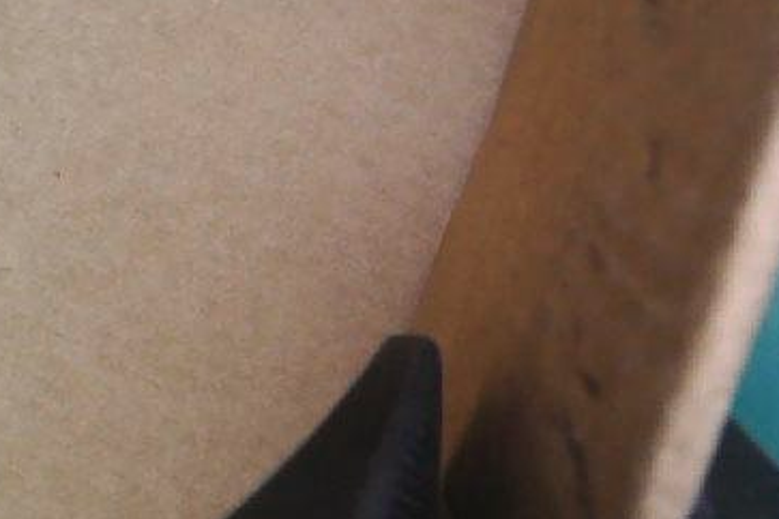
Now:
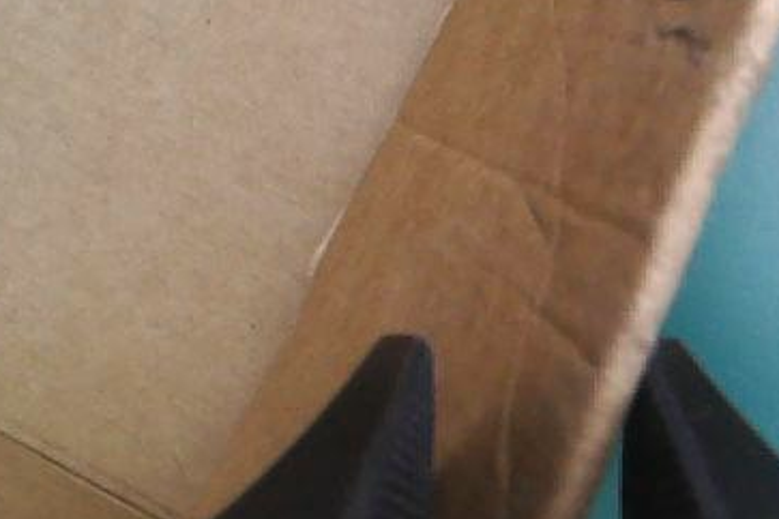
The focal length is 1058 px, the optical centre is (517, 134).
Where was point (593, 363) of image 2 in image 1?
moved
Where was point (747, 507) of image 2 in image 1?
on the gripper
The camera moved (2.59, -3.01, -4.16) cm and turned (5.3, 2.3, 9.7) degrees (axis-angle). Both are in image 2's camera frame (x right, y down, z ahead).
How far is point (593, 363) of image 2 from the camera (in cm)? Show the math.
In image 1: it moved, so can't triangulate
Depth by eye ≈ 10.7 cm
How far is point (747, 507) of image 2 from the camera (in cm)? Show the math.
In image 1: it moves with the camera, so can't triangulate
Depth by eye ≈ 8.4 cm
